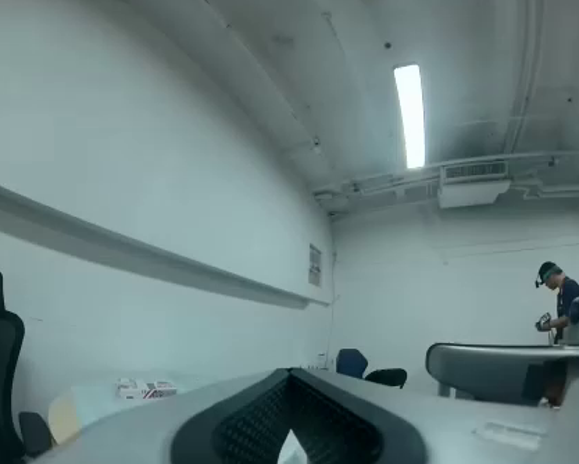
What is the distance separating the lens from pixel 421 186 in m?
3.073

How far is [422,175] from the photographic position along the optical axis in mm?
2674

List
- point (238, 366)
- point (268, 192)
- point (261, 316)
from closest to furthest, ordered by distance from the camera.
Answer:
point (238, 366), point (261, 316), point (268, 192)

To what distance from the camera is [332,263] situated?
11.474ft

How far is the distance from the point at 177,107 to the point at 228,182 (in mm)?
685

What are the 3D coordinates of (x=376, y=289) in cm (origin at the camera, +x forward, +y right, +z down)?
(300.2, 135.2, 85.1)

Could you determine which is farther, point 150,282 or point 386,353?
point 386,353

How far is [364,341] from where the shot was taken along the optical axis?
2.741m

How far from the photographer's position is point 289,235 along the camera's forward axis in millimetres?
2393

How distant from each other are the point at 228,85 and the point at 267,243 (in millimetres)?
1535

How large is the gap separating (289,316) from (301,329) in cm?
38.6

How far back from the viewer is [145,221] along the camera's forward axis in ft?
3.371

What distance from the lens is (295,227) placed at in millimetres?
2557

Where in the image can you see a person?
(568,291)

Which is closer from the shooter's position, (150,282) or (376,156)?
(150,282)

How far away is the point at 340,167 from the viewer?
2904 millimetres

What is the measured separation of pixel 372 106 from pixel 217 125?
1.584 meters

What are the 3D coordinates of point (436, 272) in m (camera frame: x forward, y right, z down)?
(2.694, 2.163, 0.528)
